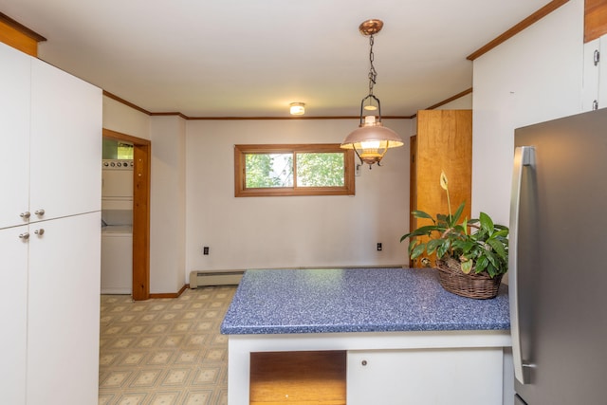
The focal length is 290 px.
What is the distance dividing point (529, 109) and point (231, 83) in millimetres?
2243

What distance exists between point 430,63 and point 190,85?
2076 mm

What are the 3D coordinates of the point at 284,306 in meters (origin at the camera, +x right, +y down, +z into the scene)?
(-0.09, 0.46, 1.29)

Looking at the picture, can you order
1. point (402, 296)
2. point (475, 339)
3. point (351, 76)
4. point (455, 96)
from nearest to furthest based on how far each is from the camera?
point (475, 339), point (402, 296), point (351, 76), point (455, 96)

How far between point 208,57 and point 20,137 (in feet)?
4.01

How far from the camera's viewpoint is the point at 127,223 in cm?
442

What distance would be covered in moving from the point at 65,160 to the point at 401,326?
1.86 metres

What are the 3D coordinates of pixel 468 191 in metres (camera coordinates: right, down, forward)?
(1.30, -0.09, 2.31)

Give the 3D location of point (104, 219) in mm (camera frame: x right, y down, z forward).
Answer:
(-2998, 258, 4402)

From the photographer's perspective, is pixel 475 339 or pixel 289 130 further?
pixel 289 130

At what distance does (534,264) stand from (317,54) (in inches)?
71.0

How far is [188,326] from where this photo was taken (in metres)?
3.03

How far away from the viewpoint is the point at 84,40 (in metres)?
1.84

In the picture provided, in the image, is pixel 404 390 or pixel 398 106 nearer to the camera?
pixel 404 390

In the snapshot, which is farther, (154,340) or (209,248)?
(209,248)

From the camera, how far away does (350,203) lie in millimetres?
4180

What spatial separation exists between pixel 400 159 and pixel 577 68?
288 centimetres

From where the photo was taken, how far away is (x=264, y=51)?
2.01 meters

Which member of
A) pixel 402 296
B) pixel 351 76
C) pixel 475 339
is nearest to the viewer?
pixel 475 339

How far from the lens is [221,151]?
4.09 meters

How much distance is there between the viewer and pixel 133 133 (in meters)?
3.35

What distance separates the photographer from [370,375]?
1188 millimetres

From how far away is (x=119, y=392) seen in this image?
2113 mm
